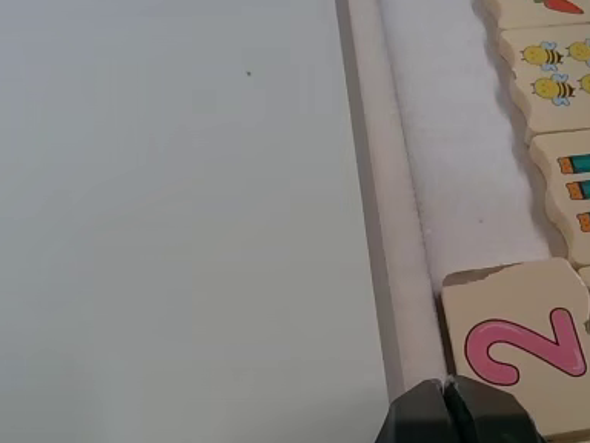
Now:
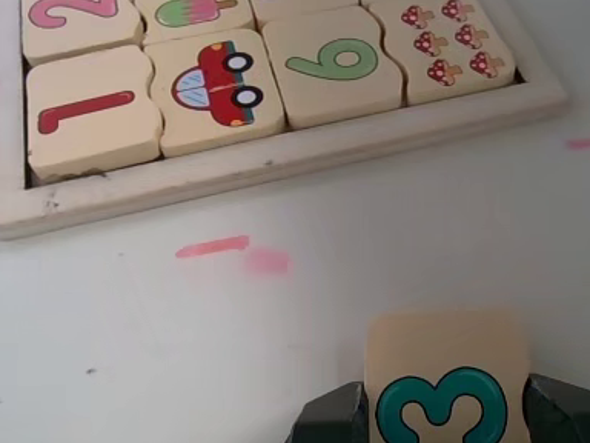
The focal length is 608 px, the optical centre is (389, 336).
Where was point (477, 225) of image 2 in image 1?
out of view
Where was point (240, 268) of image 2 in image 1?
out of view
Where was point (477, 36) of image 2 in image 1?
out of view
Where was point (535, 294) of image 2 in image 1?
out of view
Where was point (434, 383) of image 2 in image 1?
out of view
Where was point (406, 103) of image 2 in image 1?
out of view
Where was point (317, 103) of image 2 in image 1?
out of view
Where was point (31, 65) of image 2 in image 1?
hidden
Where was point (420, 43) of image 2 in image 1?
out of view
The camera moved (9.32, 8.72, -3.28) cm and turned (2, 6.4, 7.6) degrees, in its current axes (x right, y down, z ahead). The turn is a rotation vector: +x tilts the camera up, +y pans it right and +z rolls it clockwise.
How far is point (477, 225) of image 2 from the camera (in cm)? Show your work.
Match in image 1: out of view, so can't triangulate
Depth by eye ≈ 12.6 cm
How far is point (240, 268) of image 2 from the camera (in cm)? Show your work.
Match in image 1: out of view, so can't triangulate
Depth by eye ≈ 11.9 cm
